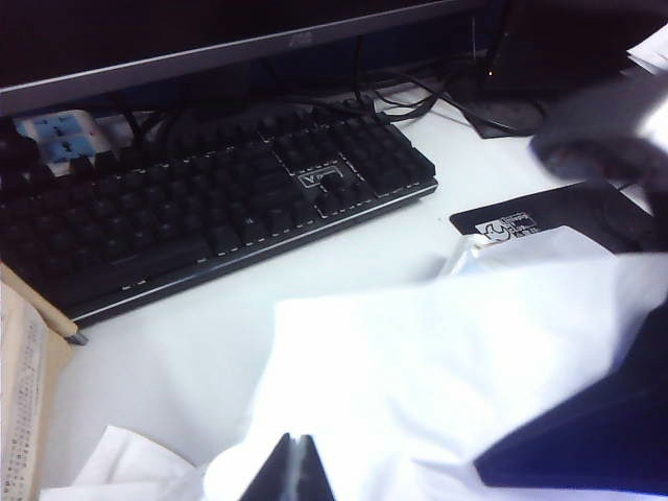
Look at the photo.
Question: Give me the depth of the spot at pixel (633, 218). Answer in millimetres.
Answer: Close to 535 mm.

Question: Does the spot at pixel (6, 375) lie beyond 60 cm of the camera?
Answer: no

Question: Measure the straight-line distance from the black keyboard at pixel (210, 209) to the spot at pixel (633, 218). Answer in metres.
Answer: I get 0.460 m.

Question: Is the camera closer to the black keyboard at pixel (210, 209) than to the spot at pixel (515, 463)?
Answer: no

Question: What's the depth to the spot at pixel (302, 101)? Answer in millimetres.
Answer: Approximately 480 mm.

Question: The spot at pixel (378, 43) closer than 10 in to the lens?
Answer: no

